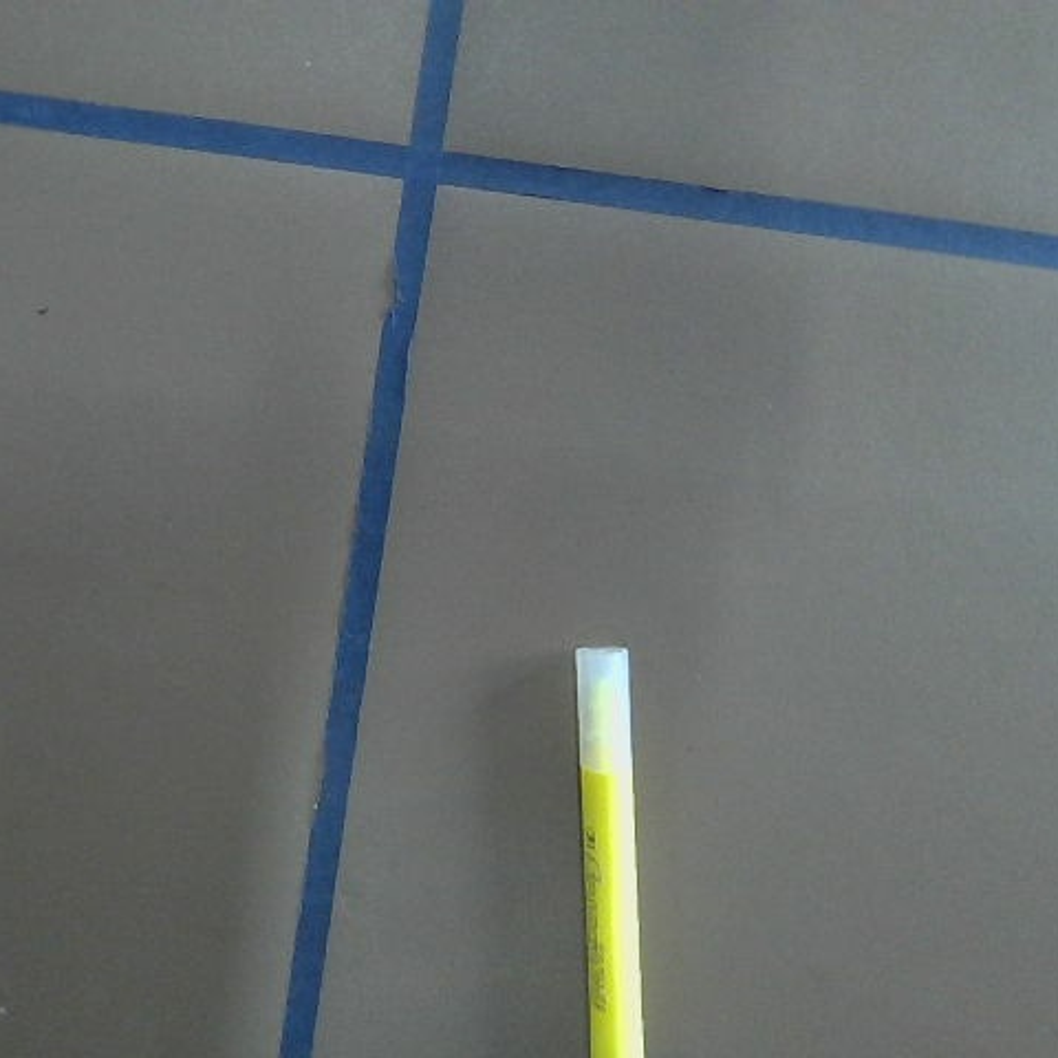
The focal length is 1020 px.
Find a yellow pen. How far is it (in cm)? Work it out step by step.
Location: (605, 682)
Endpoints: (582, 854), (635, 852)
Size in pixels = sqrt((635 - 582)**2 + (854 - 852)**2) = 53 px
Physical size ~ 1.6 cm
Depth = focal length * physical size / size in pixels = 1020 * 1.6 / 53 = 30.8 cm
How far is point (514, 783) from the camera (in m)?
0.316
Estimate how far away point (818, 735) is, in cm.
31.5
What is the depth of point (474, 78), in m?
0.312
